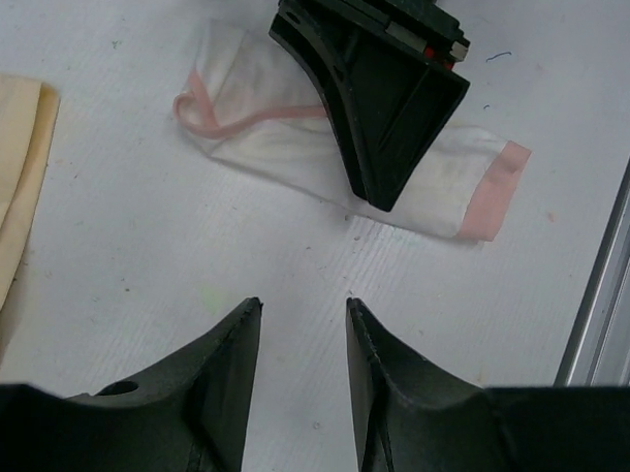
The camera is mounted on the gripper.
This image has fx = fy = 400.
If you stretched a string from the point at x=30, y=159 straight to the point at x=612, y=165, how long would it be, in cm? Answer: They're about 41.4 centimetres apart.
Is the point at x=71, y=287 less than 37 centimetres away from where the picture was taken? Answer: Yep
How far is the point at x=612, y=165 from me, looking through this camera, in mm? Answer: The camera is 311 millimetres from the point at x=612, y=165.
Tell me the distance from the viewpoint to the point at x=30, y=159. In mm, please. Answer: About 243 millimetres.
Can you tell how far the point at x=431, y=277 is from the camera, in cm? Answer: The depth is 27.5 centimetres.
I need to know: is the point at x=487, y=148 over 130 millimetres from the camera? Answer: Yep
